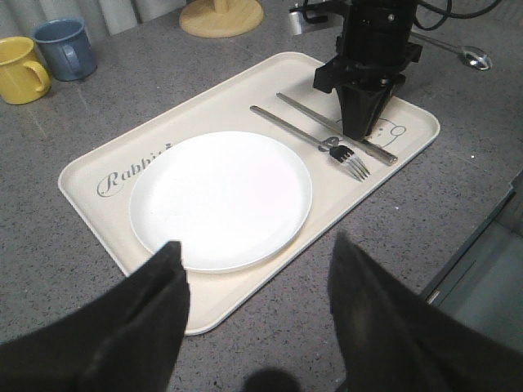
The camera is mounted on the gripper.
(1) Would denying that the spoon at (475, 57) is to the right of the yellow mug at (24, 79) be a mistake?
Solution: yes
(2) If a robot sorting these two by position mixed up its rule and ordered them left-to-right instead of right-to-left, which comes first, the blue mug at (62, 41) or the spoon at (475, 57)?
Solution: the blue mug
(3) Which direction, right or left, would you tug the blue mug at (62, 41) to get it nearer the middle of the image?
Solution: right
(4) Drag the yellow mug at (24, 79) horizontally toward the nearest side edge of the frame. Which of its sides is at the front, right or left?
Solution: left
